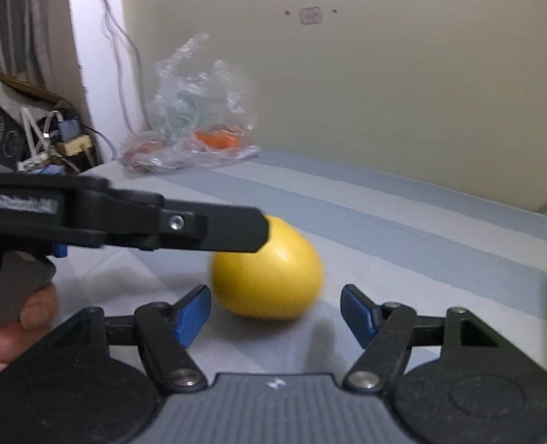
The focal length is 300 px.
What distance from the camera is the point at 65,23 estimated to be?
1.761 feet

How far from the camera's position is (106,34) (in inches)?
23.17

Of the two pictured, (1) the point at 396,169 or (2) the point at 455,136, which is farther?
(1) the point at 396,169

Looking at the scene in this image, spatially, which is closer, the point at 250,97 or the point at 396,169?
the point at 396,169

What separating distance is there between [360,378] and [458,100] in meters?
0.34

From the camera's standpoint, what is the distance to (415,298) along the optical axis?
0.598ft

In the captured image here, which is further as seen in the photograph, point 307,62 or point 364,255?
point 307,62

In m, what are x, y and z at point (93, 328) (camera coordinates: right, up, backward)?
(-0.051, -0.030, -0.071)

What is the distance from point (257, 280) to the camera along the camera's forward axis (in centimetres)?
14.0

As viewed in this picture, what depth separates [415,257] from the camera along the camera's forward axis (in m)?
0.22

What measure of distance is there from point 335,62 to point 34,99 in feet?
2.48

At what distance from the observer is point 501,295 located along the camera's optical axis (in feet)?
0.54

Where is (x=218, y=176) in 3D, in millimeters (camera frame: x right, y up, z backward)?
(-76, 63, -413)

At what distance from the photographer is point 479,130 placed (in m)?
0.28

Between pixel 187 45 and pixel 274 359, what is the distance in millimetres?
539

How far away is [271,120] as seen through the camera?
0.47m

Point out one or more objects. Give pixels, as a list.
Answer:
- crumpled clear plastic bag (196, 109)

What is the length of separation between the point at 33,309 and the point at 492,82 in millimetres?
425
